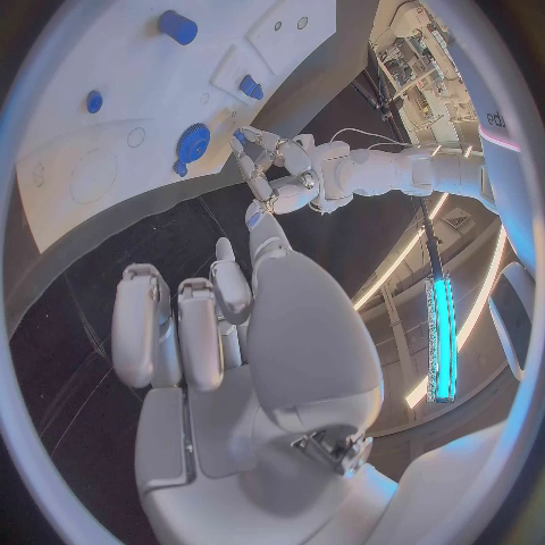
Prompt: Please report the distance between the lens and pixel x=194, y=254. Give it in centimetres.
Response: 79.8 centimetres

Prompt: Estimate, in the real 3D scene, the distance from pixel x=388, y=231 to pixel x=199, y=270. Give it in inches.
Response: 50.7 inches

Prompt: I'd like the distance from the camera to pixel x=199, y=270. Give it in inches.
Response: 31.4 inches

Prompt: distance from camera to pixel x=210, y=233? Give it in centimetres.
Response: 89.3 centimetres

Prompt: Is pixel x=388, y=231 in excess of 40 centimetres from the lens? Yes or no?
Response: yes

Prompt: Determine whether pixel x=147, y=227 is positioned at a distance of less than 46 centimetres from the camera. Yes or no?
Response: no

